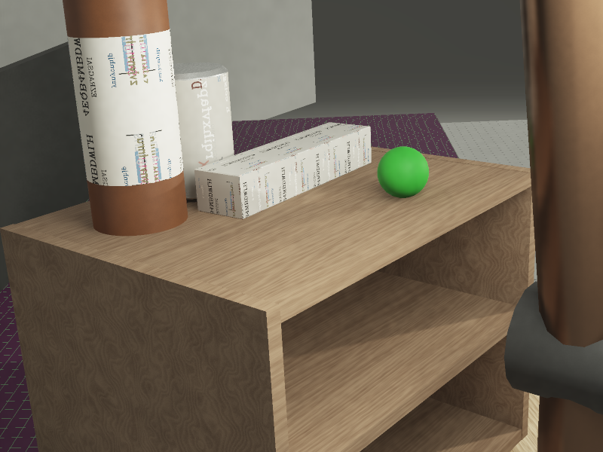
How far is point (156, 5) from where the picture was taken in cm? 61.6 centimeters.
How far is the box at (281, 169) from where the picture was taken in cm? 70.8 centimeters.
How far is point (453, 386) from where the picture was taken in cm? 88.9 centimeters.
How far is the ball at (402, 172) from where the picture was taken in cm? 68.5 centimeters.
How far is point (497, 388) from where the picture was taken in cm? 85.4 centimeters.
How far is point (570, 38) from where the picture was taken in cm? 47.2 centimeters.
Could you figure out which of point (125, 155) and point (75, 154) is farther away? Point (75, 154).
